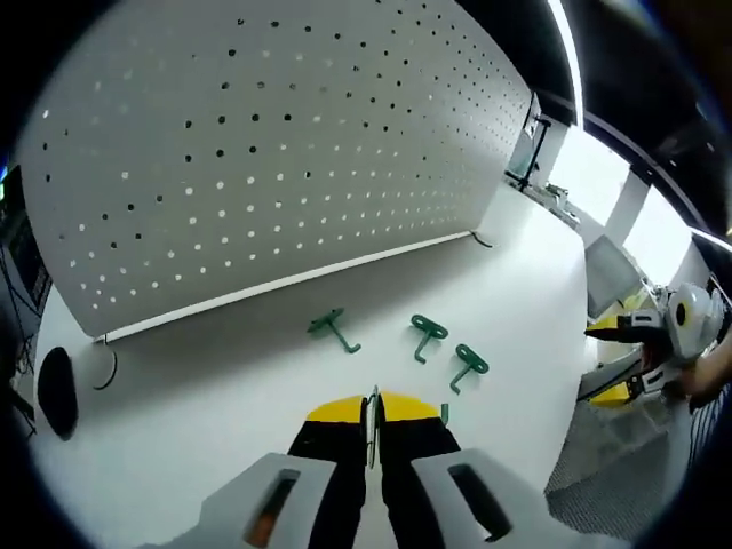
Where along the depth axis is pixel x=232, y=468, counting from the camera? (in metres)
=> 0.115 m
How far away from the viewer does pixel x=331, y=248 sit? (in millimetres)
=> 276 mm
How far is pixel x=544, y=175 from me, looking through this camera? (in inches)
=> 149.2 in
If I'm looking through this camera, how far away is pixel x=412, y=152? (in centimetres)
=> 24.9 cm
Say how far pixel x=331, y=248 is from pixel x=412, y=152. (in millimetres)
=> 148 mm
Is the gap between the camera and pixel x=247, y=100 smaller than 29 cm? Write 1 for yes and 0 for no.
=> 1
